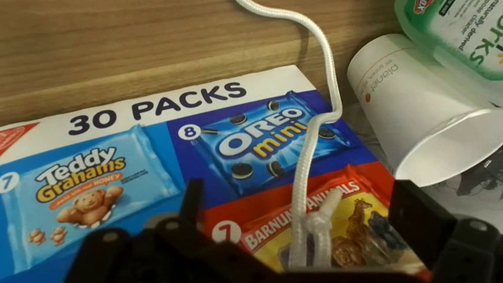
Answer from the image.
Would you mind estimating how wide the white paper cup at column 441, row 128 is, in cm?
Roughly 7.0 cm.
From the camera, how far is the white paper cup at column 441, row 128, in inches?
Roughly 8.6 in.
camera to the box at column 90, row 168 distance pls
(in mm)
Roughly 215 mm.
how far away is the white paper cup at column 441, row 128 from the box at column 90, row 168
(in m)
Roughly 0.221 m.
